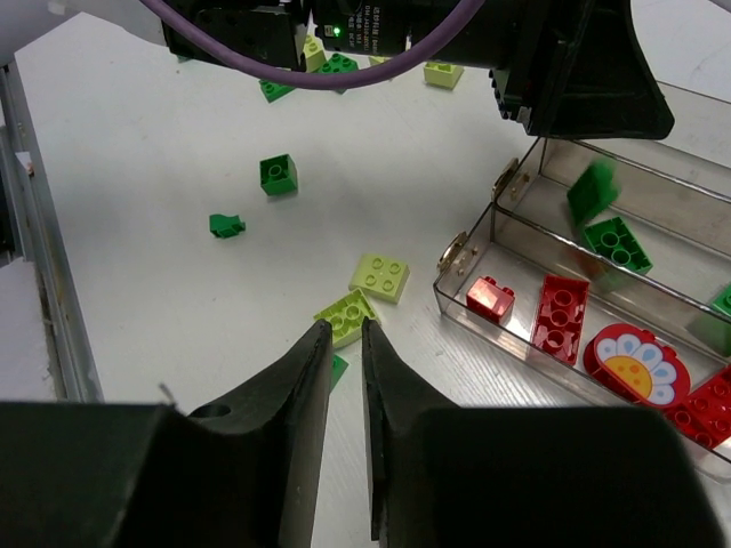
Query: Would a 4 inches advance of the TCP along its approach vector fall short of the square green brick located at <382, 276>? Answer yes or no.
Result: Yes
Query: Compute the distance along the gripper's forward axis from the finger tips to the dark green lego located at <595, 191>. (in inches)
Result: 7.6
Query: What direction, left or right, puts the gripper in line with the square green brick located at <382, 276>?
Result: right
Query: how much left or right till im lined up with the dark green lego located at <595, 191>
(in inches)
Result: right 7.3
